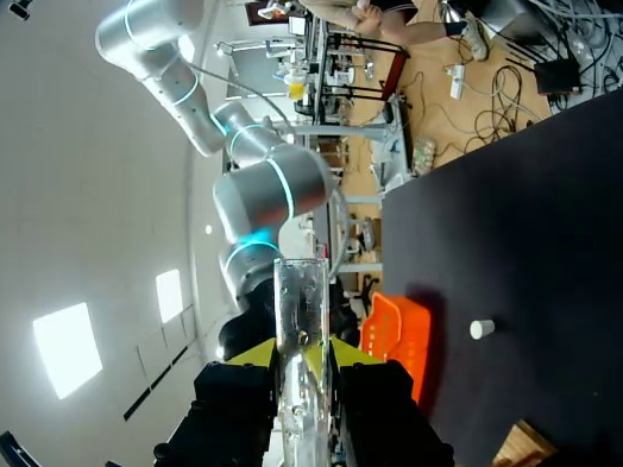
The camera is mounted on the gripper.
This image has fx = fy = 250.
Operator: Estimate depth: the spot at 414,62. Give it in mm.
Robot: 1597 mm
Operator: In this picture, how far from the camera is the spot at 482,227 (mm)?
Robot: 267 mm
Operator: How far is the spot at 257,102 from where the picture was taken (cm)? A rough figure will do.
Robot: 523 cm
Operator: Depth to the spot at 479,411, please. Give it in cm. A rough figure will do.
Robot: 21 cm
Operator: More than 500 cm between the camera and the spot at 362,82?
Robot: Nope
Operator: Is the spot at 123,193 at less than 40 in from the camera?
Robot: Nope
